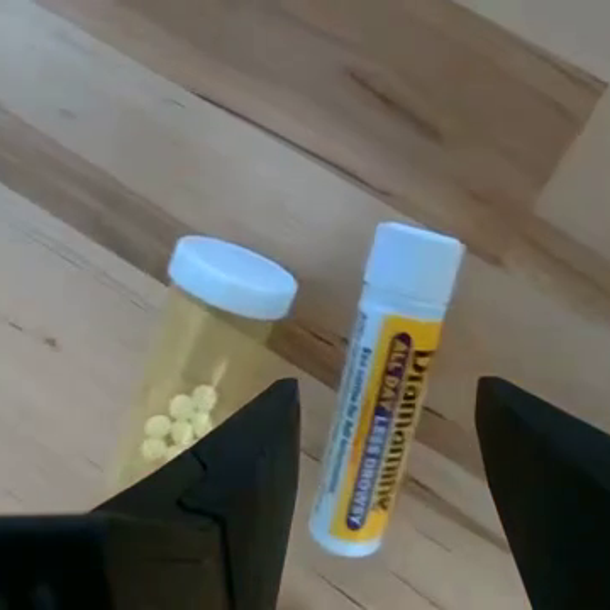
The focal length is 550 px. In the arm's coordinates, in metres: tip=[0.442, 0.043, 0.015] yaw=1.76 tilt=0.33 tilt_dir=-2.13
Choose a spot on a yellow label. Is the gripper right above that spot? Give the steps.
Yellow label: at (383, 399)
Where the gripper would land: (399, 394)
Gap right in the picture ≈ -0.003 m
Gap up in the picture ≈ -0.001 m
Picture right, in the arm's axes = (cos(yaw), sin(yaw)) = (cos(1.76), sin(1.76)) = (-0.188, 0.982)
Picture up, in the arm's axes = (-sin(yaw), cos(yaw)) = (-0.982, -0.188)
Move = gap right × picture right + gap up × picture up = -0.003 × (-0.188, 0.982) + (-0.001) × (-0.982, -0.188) = (0.002, -0.003) m
New position = tip + move = (0.442, 0.043) + (0.002, -0.003) = (0.444, 0.040) m
Length of the move = √(0.002² + (-0.003)²) = 0.004 m
Lined up (within 0.02 m)? 0.004 < 0.02, so yes
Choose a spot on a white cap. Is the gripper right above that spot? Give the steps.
White cap: at (232, 277)
Where the gripper would land: (399, 394)
Gap right in the picture ≈ -0.036 m
Gap up in the picture ≈ 0.023 m
Picture right, in the arm's axes = (cos(yaw), sin(yaw)) = (cos(1.76), sin(1.76)) = (-0.188, 0.982)
Picture up, in the arm's axes = (-sin(yaw), cos(yaw)) = (-0.982, -0.188)
Move = gap right × picture right + gap up × picture up = -0.036 × (-0.188, 0.982) + 0.023 × (-0.982, -0.188) = (-0.016, -0.040) m
New position = tip + move = (0.442, 0.043) + (-0.016, -0.040) = (0.426, 0.003) m
Length of the move = √((-0.016)² + (-0.040)²) = 0.043 m
Lined up (within 0.02 m)? 0.043 ≥ 0.02, so no
